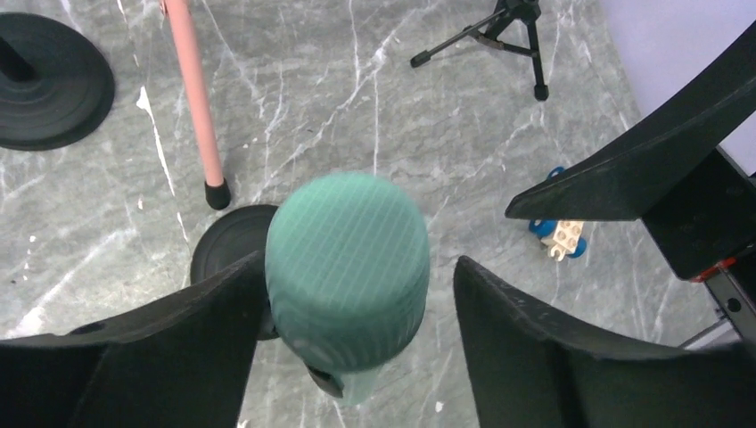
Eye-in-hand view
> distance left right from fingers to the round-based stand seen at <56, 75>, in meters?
left: 0.245
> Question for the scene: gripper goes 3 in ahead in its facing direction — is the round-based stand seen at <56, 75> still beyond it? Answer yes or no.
yes
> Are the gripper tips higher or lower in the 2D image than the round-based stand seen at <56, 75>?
lower
